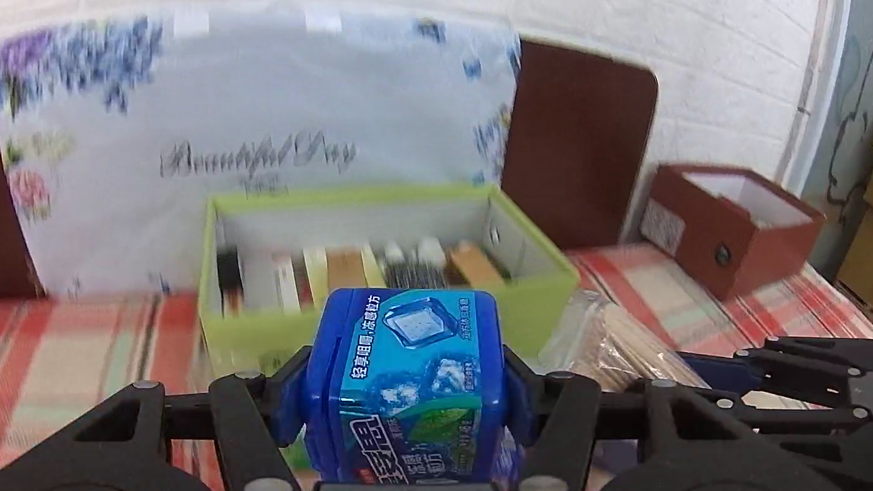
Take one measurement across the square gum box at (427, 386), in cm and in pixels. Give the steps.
True size ~ 5.5 cm
Opposite edges: (302, 386), (507, 386)
Size in the image = 507 - 302 = 205 px
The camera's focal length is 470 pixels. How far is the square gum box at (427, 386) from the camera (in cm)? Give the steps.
Depth = focal length * true size / size in the image = 470 * 5.5 / 205 = 12.6 cm
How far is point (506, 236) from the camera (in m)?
0.444
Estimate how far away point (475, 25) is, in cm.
39.6
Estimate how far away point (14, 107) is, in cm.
27.6
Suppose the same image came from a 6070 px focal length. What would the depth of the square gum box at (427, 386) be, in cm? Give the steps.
Depth = focal length * true size / size in the image = 6070 * 5.5 / 205 = 162.9 cm
